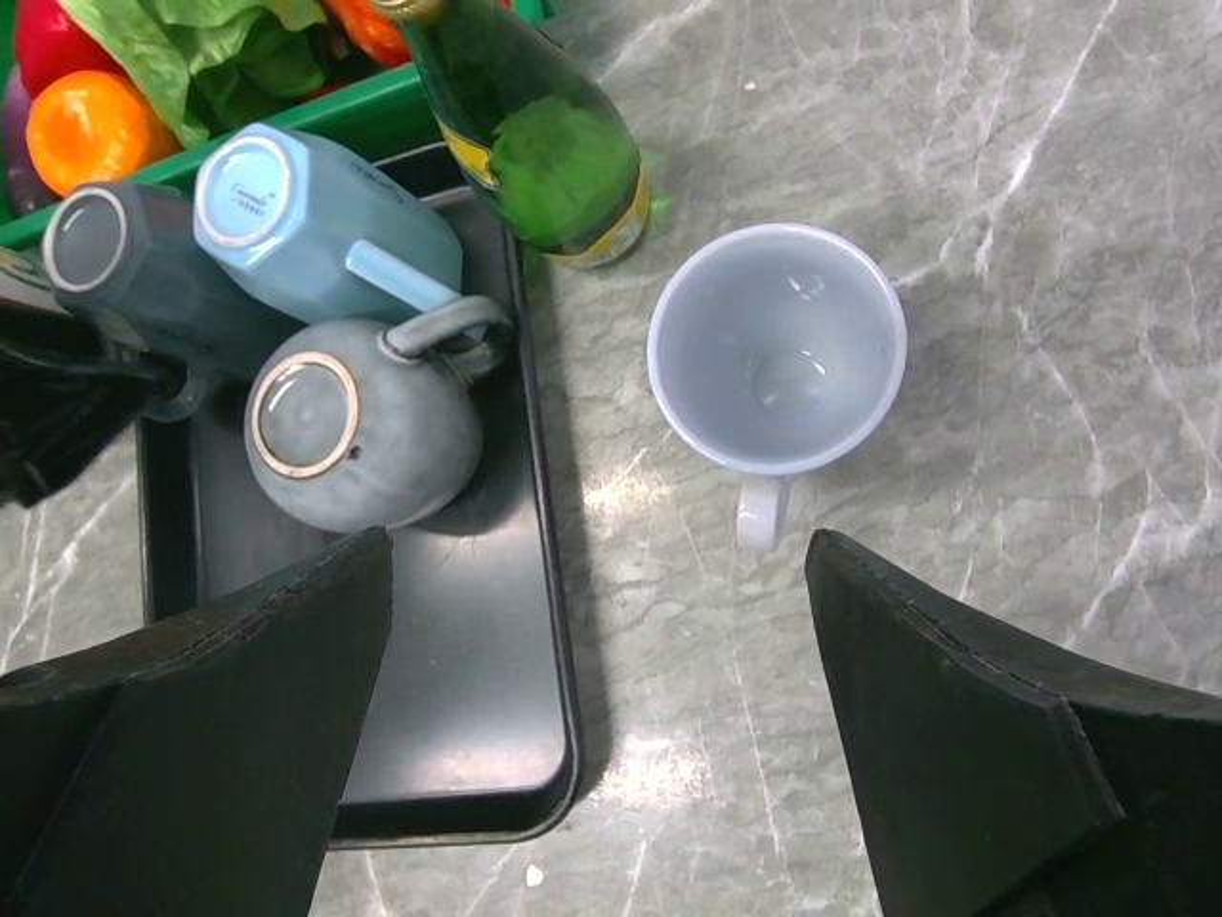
> To place the mug seen at (x=778, y=333) at the tray seen at (x=468, y=740), which direction across the image would it travel, left or right?
Left.
> Is the mug seen at (x=778, y=333) narrow enough to fit between the fingers when they open to 20 cm?
Yes.
> Toward the mug seen at (x=778, y=333), does the tray seen at (x=468, y=740) need to move up or down in the image?
Up.
